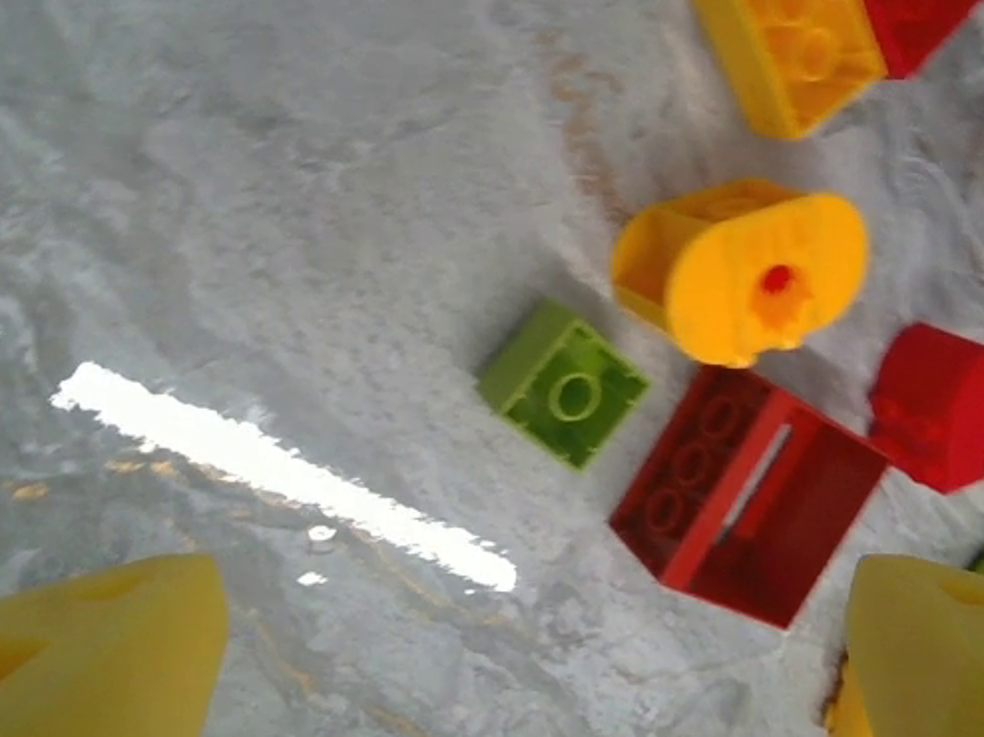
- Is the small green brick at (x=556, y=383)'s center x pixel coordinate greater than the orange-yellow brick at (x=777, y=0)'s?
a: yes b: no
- b
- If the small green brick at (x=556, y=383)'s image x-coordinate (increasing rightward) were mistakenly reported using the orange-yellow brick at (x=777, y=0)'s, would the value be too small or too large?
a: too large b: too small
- a
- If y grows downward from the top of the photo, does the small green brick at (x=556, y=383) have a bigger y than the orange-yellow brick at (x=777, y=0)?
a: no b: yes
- b
